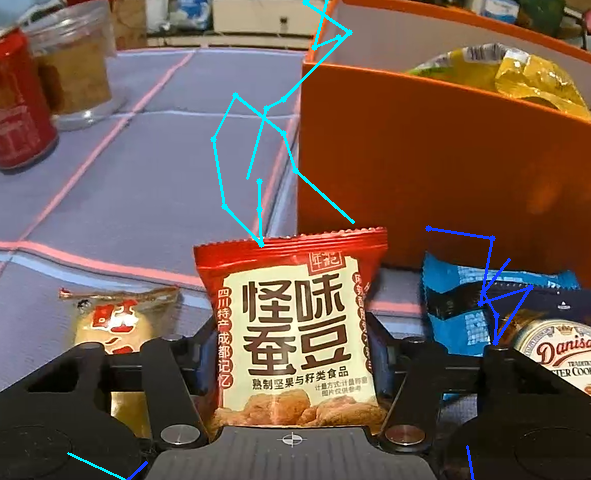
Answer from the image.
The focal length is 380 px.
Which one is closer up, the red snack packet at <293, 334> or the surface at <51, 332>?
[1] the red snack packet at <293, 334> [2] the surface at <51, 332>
[1] the red snack packet at <293, 334>
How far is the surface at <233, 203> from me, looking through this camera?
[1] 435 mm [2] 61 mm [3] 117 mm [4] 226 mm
[4] 226 mm
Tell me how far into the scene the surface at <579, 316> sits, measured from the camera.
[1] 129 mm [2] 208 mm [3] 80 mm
[1] 129 mm
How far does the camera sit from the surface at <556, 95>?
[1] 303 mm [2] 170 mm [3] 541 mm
[2] 170 mm
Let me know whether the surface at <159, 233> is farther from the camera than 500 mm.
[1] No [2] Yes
[1] No
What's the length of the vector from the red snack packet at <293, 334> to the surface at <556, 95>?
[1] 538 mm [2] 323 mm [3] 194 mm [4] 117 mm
[3] 194 mm
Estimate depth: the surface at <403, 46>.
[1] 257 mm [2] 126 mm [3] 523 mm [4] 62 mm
[1] 257 mm
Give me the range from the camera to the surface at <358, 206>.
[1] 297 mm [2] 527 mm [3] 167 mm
[3] 167 mm
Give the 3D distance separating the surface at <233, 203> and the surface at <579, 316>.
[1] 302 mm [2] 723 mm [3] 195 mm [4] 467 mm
[3] 195 mm
